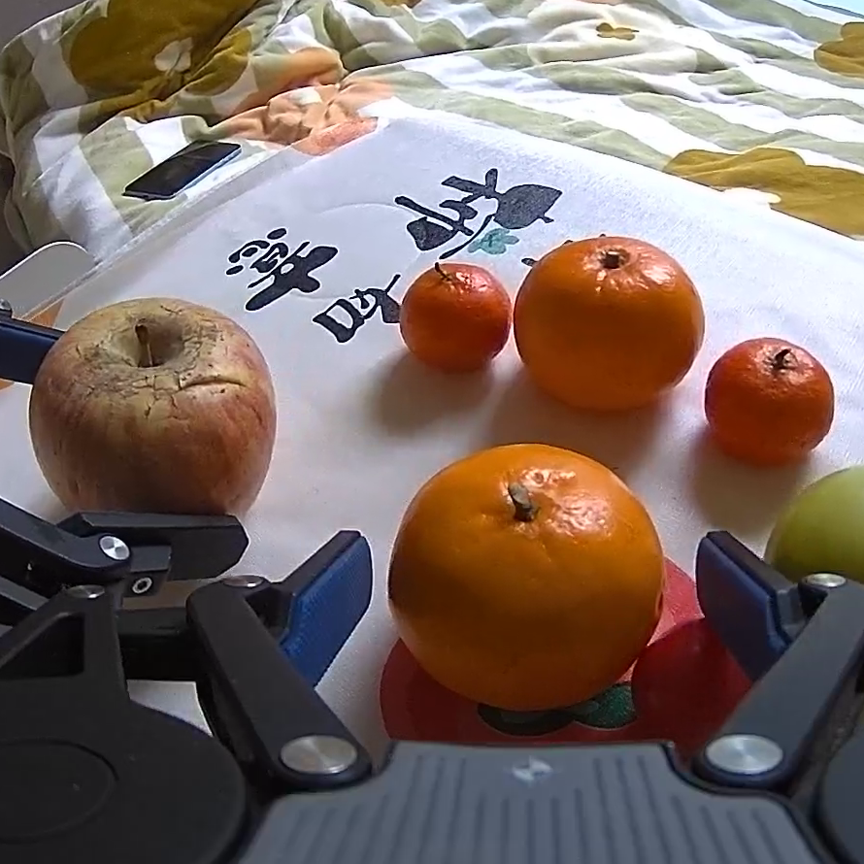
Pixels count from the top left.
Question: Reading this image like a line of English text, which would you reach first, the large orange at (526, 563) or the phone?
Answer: the phone

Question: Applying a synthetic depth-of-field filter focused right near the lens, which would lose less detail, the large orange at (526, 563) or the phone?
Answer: the large orange

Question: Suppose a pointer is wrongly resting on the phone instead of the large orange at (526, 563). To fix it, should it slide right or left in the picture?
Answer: right

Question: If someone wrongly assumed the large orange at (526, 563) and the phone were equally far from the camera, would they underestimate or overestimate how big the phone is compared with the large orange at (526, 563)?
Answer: underestimate

